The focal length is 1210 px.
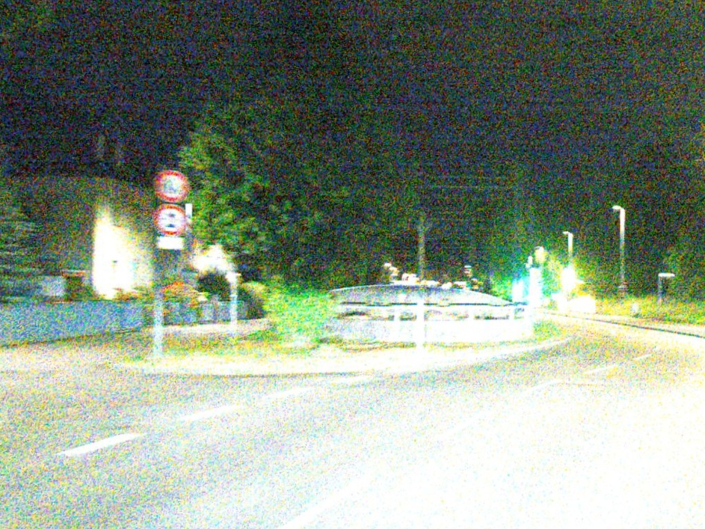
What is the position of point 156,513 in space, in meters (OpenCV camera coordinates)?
(-1.35, 1.65, 8.62)

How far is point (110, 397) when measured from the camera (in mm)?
18043

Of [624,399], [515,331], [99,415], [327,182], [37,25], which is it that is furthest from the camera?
[515,331]

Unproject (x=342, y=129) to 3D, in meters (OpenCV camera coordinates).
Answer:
(-0.20, -2.95, 27.82)

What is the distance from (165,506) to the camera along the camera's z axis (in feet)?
29.0

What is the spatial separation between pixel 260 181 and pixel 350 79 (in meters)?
3.31

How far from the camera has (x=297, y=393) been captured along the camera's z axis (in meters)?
18.6

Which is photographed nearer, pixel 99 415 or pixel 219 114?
pixel 99 415

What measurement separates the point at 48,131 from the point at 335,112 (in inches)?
1292

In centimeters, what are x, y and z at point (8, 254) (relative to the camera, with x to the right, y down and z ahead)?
(-978, -29, 3626)

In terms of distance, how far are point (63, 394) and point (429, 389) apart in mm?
5590

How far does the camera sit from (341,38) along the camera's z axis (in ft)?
96.0

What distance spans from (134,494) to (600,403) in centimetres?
929

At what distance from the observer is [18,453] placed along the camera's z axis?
1209 centimetres

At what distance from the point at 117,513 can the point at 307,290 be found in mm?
20196

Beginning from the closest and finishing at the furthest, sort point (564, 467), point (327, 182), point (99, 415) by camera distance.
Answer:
1. point (564, 467)
2. point (99, 415)
3. point (327, 182)

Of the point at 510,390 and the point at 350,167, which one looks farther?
the point at 350,167

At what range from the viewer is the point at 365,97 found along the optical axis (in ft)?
96.7

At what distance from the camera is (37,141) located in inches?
2261

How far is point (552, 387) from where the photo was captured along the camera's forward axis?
20.2m

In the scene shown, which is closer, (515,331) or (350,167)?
(350,167)

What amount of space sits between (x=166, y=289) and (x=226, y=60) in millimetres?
38783

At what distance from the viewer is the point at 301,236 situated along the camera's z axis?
90.2ft
